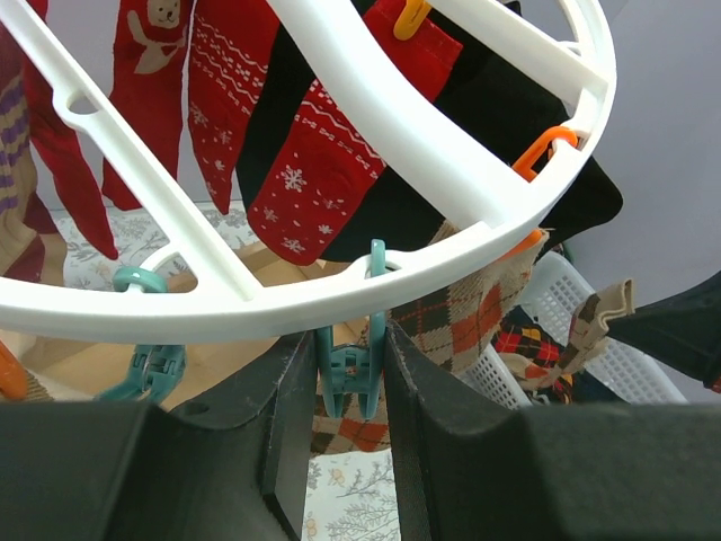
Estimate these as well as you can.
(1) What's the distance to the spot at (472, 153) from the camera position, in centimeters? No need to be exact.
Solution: Approximately 13 cm.
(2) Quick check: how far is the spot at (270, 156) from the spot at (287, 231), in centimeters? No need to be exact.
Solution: Approximately 7 cm.
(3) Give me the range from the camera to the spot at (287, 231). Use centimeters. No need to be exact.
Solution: Approximately 41 cm.
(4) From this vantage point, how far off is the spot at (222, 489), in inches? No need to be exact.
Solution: Approximately 2 in.
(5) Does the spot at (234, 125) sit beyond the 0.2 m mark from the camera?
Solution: Yes.
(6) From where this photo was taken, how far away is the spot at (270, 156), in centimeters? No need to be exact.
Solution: Approximately 38 cm.
